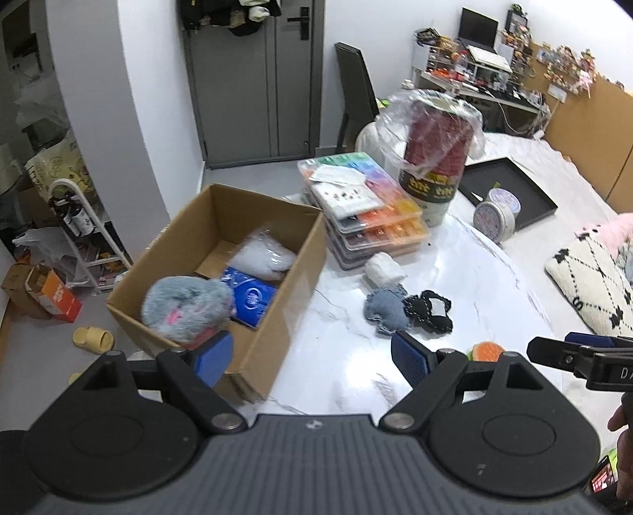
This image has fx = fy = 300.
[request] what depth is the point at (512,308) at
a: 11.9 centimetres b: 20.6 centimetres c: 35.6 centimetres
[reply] c
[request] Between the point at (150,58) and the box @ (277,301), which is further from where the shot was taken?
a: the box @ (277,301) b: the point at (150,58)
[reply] b
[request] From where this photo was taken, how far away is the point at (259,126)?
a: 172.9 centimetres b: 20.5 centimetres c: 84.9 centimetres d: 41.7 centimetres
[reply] a
